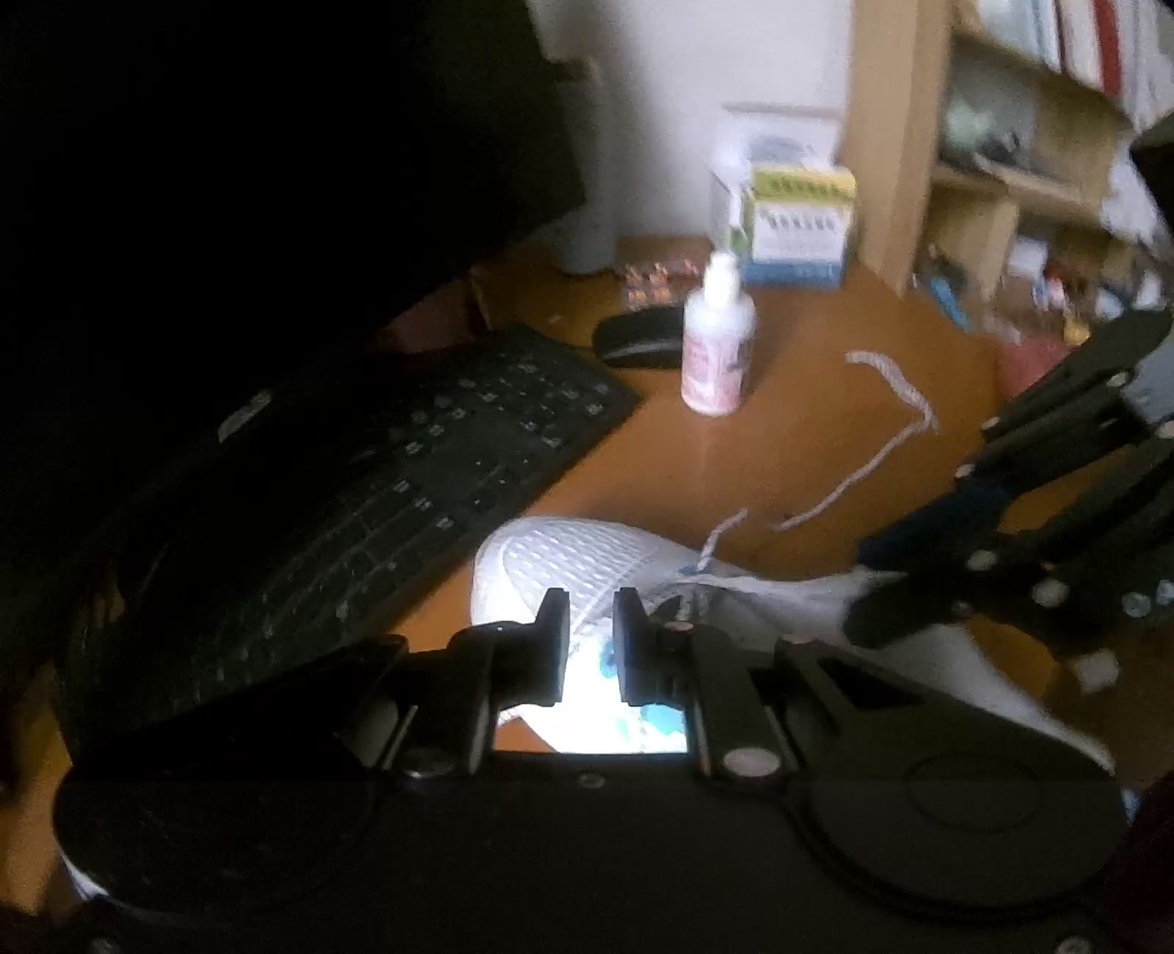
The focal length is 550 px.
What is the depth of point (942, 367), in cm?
38.9
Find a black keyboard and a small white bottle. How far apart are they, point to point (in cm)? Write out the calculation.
Black keyboard: at (340, 508), depth ≈ 28.9 cm
Small white bottle: at (719, 316), depth ≈ 30.7 cm
Gap across the image ≈ 24.5 cm
Depth gap = 30.7 - 28.9 = 1.8 cm
Straight-line distance = √(gap across the image² + depth gap²) = √(24.5² + 1.8²) = 24.6 cm
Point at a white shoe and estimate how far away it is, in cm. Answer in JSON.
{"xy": [585, 558], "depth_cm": 21.8}
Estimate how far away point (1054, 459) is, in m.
0.117
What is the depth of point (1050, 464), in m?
0.118
